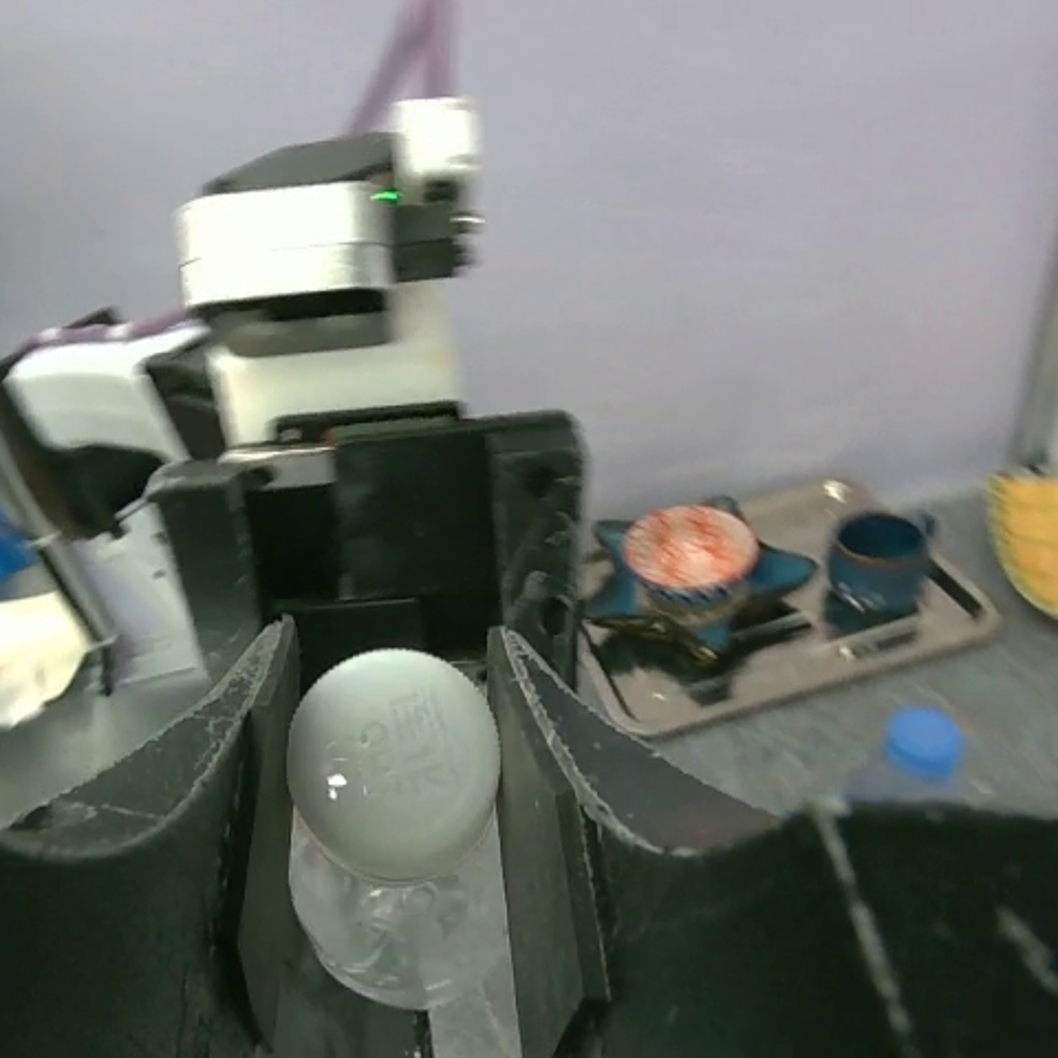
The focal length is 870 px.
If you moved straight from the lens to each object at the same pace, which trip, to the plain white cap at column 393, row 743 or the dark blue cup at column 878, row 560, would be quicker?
The plain white cap.

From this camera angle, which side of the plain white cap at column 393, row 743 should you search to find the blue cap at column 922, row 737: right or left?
Right.

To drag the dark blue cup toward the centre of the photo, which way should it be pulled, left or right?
Left.

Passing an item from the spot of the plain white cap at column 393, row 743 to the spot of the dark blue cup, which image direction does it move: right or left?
Right.

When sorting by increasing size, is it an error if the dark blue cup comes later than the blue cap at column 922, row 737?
No.

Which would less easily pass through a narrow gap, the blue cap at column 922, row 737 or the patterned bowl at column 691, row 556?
The patterned bowl.

